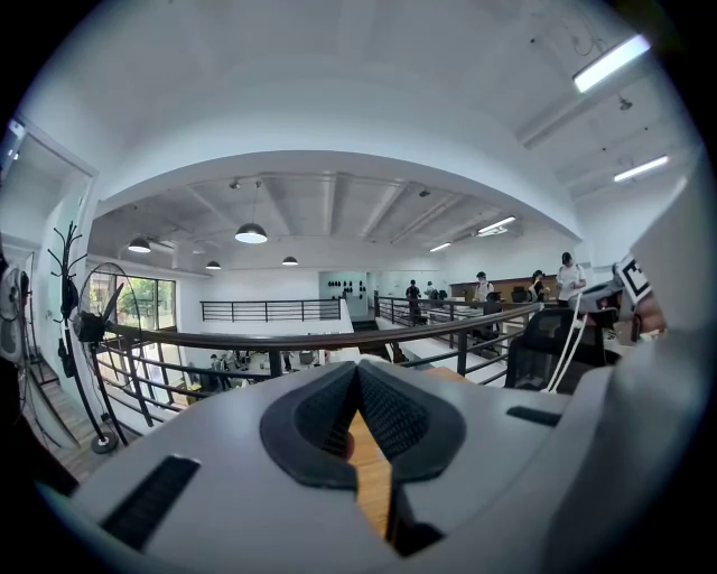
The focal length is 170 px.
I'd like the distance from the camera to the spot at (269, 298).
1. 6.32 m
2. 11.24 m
1. 6.32 m
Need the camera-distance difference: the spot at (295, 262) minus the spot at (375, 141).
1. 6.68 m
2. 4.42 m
2. 4.42 m
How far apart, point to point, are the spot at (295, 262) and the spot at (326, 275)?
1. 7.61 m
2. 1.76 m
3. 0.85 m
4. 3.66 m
2. 1.76 m
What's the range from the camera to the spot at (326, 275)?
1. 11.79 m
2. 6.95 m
2. 6.95 m
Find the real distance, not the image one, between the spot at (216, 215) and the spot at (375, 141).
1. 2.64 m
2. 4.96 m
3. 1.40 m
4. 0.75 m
2. 4.96 m
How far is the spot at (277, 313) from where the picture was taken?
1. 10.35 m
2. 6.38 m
2. 6.38 m
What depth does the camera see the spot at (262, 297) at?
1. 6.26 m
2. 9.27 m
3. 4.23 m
1. 6.26 m
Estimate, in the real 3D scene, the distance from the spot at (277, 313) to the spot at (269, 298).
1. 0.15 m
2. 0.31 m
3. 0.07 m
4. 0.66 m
4. 0.66 m
